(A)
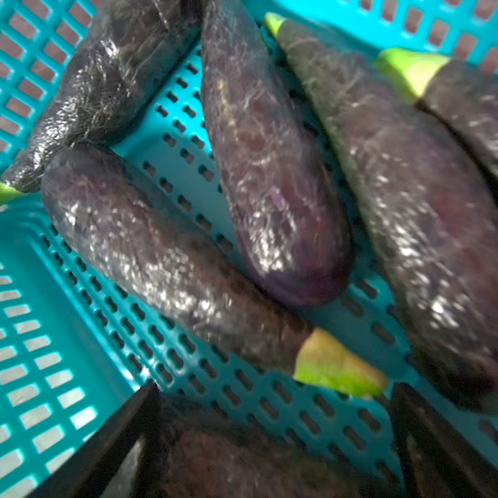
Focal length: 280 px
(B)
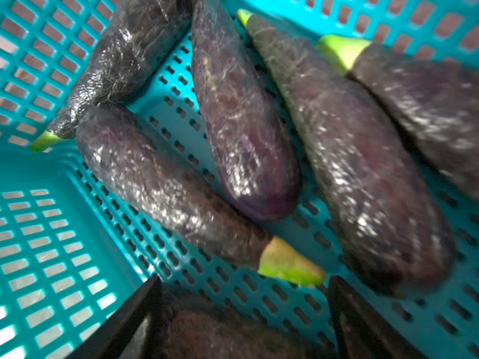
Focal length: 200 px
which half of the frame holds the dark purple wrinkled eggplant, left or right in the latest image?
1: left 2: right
1: left
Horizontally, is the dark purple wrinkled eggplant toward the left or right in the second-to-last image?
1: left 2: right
1: left
